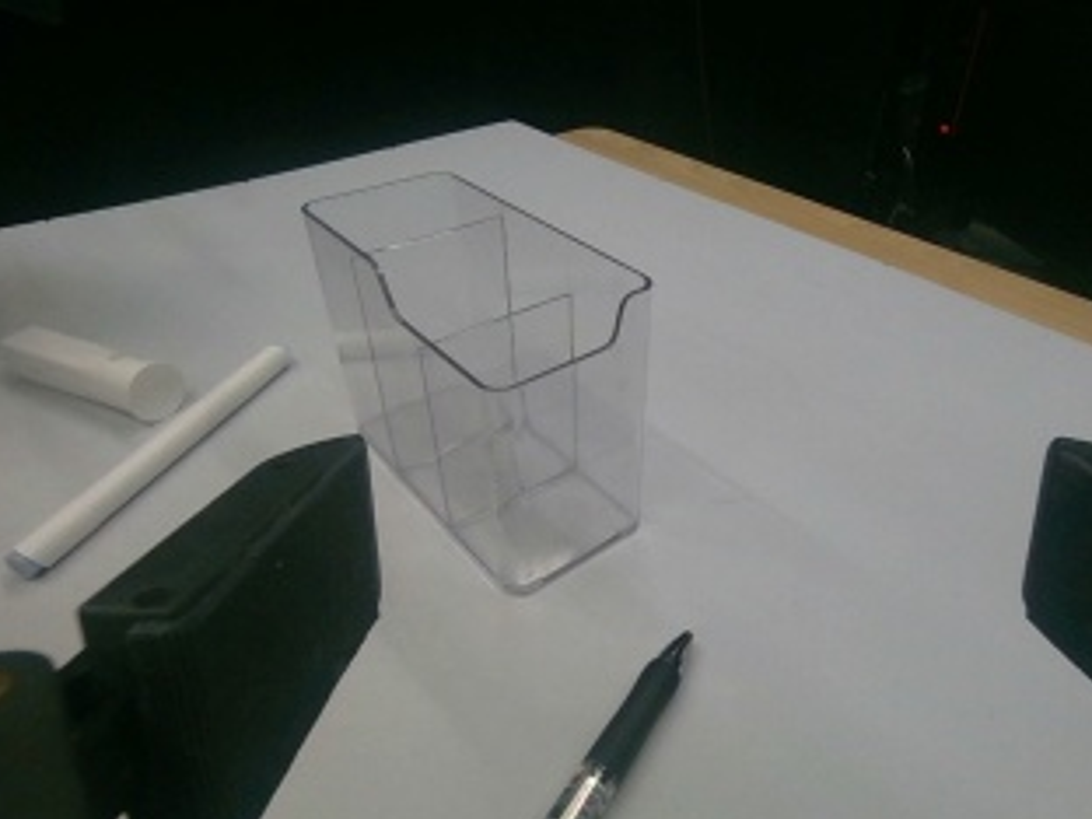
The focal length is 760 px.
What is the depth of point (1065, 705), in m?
0.23
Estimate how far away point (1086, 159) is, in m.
1.64
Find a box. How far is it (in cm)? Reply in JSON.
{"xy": [516, 400], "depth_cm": 21.3}
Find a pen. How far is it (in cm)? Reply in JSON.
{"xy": [582, 803], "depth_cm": 19.7}
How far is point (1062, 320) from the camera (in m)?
0.46
